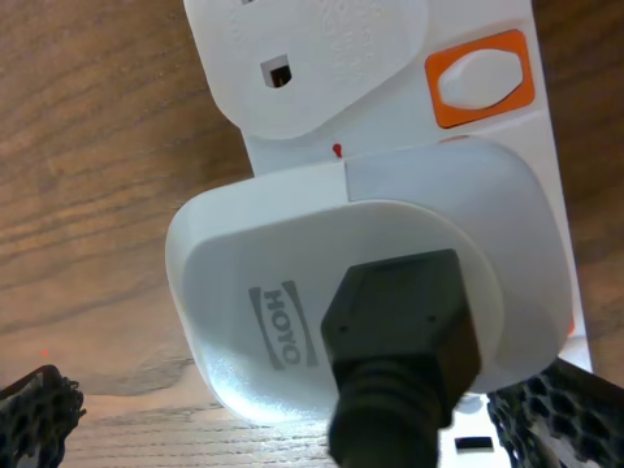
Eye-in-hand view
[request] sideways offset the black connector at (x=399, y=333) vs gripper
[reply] 0.5 inches to the right, more or less.
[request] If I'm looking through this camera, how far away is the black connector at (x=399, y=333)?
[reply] Its depth is about 1.6 inches.
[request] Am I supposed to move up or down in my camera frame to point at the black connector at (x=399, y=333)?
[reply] Up, as the camera sees it.
